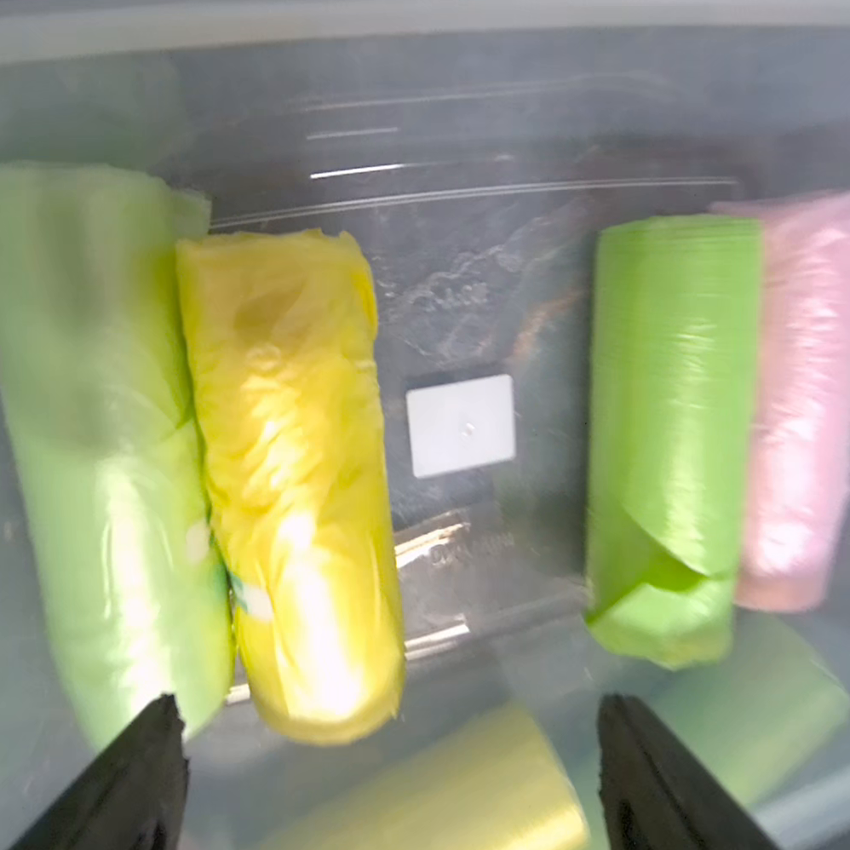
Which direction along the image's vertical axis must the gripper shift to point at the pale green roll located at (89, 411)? Up, in the camera frame.
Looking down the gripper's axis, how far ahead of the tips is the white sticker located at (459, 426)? Roughly 12.0 centimeters.
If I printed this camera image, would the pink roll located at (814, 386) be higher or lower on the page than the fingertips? The pink roll located at (814, 386) is higher in the camera image.
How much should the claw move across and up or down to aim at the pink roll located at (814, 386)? Approximately 14.5 centimeters right and 0.9 centimeters up.
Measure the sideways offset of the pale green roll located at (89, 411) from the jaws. About 6.6 centimeters left, I think.
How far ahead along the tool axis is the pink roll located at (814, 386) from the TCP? 11.3 centimeters forward.
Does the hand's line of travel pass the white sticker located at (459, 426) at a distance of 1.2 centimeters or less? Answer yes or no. no
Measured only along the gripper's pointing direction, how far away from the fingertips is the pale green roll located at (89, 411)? That'd be 5.3 centimeters.
